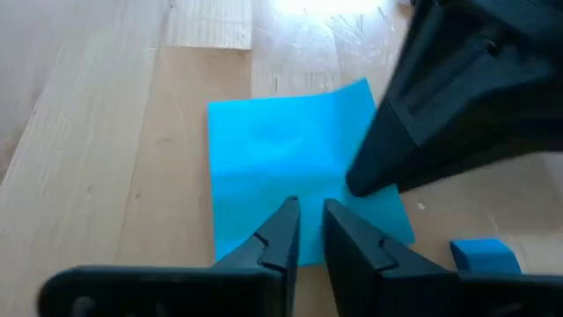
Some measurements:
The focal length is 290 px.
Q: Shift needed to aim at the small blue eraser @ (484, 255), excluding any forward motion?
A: I'd say 0.060m right and 0.010m down.
